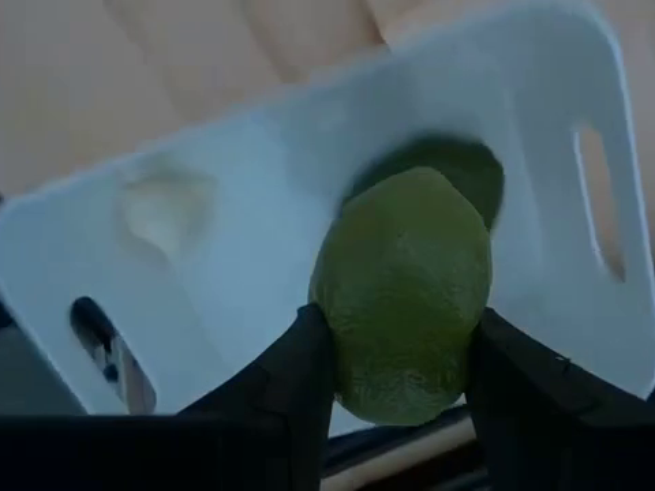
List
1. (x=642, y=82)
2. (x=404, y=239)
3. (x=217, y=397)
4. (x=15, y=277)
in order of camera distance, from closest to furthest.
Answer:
(x=217, y=397) → (x=404, y=239) → (x=15, y=277) → (x=642, y=82)

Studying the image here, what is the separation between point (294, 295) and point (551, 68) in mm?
154

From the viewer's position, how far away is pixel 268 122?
19.7 cm

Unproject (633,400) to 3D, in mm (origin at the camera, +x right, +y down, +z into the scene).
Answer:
(43, 22, 60)

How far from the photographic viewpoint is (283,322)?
0.233 metres

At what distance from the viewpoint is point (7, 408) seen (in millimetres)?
284

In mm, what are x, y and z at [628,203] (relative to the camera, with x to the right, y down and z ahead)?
(85, -12, 120)

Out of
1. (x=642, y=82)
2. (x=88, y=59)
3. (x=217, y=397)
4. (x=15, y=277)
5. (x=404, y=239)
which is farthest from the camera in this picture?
(x=88, y=59)

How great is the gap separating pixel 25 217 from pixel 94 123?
7.3 centimetres

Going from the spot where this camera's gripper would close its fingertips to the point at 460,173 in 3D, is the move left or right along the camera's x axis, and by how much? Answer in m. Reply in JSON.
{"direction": "right", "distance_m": 0.040}

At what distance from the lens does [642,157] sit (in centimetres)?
18.2

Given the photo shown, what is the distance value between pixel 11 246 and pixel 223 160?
8.8 centimetres

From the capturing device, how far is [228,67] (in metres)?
0.191

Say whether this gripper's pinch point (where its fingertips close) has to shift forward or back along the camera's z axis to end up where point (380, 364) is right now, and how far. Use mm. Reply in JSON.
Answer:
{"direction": "back", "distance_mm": 20}

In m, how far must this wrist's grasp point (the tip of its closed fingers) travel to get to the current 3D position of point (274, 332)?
0.138

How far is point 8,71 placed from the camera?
20.4 centimetres

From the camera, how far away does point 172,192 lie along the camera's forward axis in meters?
0.215

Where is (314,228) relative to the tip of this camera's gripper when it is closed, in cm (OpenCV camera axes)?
(-2.4, -2.7, 10.4)

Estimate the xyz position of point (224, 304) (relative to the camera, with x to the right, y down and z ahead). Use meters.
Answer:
(-0.053, 0.031, 0.234)

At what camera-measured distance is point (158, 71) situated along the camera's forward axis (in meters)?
0.195

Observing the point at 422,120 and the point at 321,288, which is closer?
the point at 321,288

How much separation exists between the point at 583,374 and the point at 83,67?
8.59 inches

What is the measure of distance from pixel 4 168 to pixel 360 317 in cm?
21.4

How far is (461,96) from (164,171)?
137mm

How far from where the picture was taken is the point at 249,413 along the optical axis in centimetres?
5.9

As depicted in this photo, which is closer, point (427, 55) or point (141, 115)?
point (427, 55)
